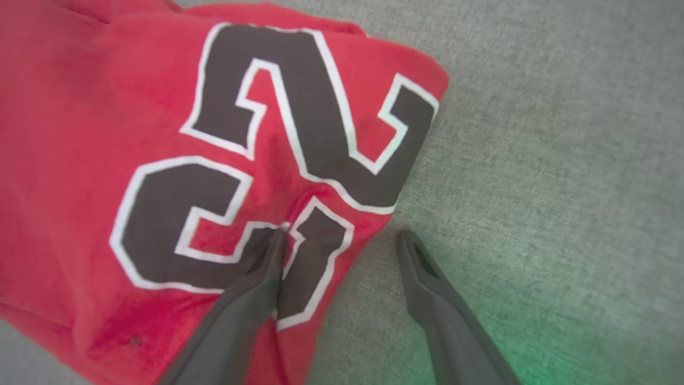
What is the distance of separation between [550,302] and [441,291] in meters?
0.033

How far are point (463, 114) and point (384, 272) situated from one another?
5.8 cm

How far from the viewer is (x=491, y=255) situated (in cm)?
8.3

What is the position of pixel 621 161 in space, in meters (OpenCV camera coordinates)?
(0.083, -0.009, 0.082)

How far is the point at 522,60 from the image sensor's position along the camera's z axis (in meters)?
0.095

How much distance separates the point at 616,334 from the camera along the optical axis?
7.4cm

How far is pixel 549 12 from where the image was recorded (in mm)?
98

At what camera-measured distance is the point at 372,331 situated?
0.087 meters

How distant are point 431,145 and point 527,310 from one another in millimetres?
56

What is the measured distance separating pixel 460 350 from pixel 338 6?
127 mm

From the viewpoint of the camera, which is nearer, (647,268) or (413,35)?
(647,268)

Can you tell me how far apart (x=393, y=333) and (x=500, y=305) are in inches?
1.26

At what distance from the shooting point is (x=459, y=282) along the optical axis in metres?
0.084

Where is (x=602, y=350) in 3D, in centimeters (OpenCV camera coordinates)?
(7.0, 4.3, 7.4)

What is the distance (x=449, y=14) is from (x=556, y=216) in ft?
0.264

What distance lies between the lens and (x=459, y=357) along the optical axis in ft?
0.203

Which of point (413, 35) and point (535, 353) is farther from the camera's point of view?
point (413, 35)

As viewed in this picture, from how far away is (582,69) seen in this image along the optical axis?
0.090 metres

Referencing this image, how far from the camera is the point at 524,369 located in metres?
0.078

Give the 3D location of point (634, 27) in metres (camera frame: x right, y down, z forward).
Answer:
(0.101, -0.057, 0.091)
